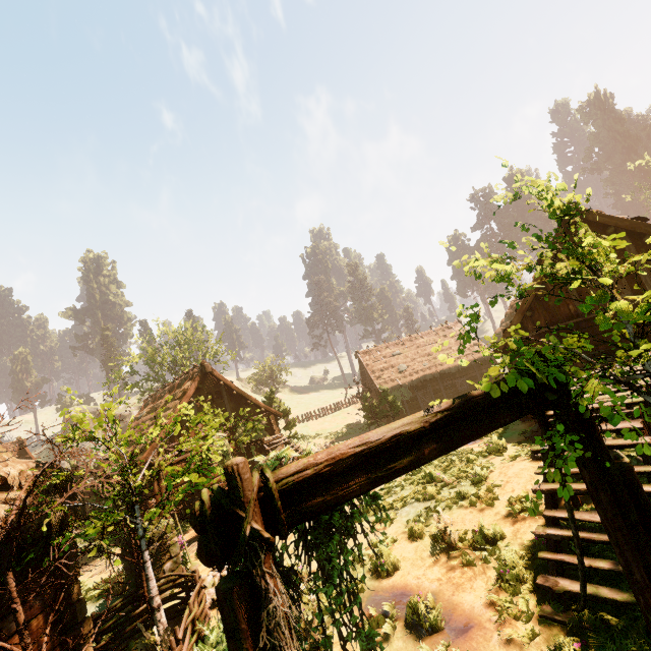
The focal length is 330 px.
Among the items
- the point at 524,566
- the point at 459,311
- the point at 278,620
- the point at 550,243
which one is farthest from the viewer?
the point at 524,566

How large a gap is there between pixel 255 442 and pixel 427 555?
14153mm

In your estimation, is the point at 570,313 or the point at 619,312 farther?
the point at 570,313

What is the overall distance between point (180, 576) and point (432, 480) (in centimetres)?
758

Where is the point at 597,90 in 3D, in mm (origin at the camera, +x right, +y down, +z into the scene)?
(54284, -46978, 64938)

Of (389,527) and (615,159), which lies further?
(615,159)

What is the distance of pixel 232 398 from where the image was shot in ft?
71.9

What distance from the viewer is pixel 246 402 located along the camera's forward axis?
2206 cm

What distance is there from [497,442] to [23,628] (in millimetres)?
12351

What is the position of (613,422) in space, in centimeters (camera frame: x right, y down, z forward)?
(233, 79, 263)

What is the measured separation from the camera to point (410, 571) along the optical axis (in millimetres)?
6820

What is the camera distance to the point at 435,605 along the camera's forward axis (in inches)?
222

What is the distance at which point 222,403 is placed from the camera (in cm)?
2133

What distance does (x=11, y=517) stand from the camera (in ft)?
14.8

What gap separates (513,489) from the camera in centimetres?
822

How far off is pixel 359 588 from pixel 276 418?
17314mm

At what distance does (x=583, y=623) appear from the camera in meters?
4.31

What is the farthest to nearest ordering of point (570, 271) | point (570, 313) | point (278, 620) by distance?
point (570, 313) > point (570, 271) > point (278, 620)

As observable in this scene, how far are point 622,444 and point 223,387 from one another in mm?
20150

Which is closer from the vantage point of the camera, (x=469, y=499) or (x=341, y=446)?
(x=341, y=446)

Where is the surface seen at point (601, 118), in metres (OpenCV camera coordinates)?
(56.95, -42.69, 67.12)

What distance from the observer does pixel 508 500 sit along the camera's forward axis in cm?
778

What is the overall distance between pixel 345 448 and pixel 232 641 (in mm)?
1355
